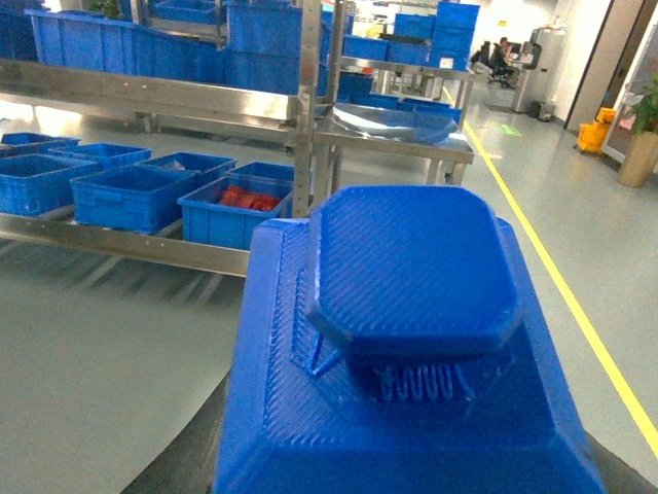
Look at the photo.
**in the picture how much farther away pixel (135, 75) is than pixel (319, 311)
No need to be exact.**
Approx. 123 cm.

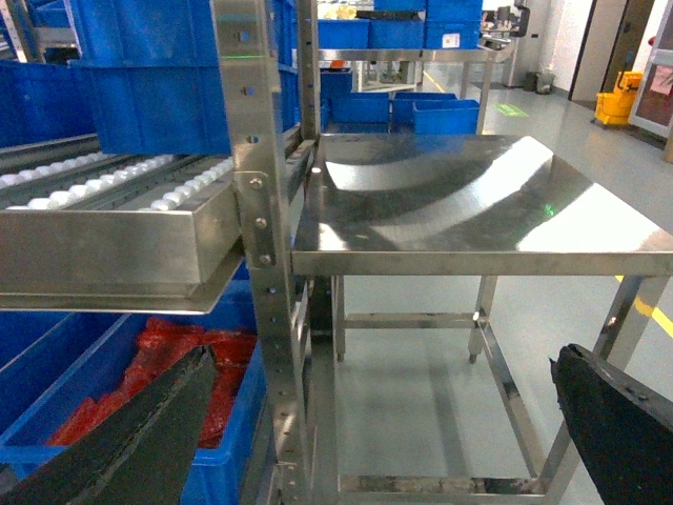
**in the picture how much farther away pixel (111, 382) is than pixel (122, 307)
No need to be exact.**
Approx. 49 cm.

